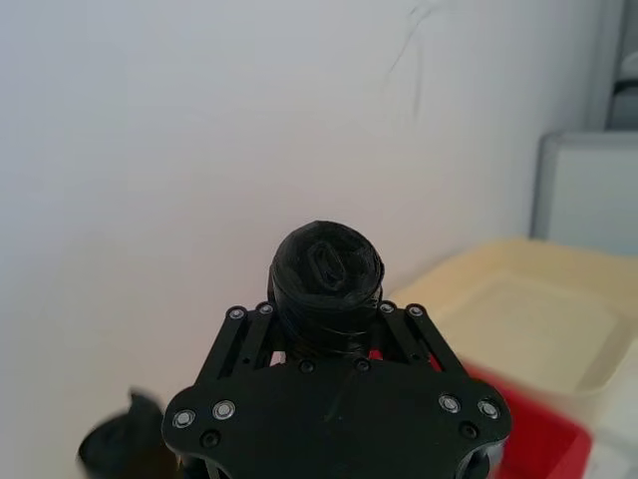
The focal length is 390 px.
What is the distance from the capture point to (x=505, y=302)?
0.608 metres

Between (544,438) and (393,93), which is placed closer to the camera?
(544,438)

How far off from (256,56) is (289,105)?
57 mm

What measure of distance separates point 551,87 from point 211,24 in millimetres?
655

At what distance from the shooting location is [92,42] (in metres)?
0.281

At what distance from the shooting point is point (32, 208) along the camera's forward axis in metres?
0.276

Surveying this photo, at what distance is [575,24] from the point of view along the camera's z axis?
0.704 m

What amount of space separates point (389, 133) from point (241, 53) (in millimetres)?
225

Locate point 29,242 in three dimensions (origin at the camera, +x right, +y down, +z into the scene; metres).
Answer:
(-0.208, 0.001, 0.280)

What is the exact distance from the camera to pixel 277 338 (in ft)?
0.506

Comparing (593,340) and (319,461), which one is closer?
(319,461)

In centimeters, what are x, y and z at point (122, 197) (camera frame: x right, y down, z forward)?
(-16.0, -3.6, 31.8)

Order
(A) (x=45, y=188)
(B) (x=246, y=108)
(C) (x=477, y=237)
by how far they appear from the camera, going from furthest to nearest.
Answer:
(C) (x=477, y=237)
(B) (x=246, y=108)
(A) (x=45, y=188)

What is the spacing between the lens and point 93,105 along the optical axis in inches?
11.44

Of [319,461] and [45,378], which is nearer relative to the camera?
[319,461]

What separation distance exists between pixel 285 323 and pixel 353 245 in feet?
0.130

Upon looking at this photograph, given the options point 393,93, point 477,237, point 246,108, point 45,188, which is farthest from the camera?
point 477,237

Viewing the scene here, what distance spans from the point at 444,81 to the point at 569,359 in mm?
390

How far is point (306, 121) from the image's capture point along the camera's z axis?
421 millimetres

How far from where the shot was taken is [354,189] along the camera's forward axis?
1.626ft

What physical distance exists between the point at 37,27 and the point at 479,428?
0.337 m

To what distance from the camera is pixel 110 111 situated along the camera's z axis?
0.981 ft

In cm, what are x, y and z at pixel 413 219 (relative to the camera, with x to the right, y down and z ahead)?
(14.3, -3.3, 59.0)
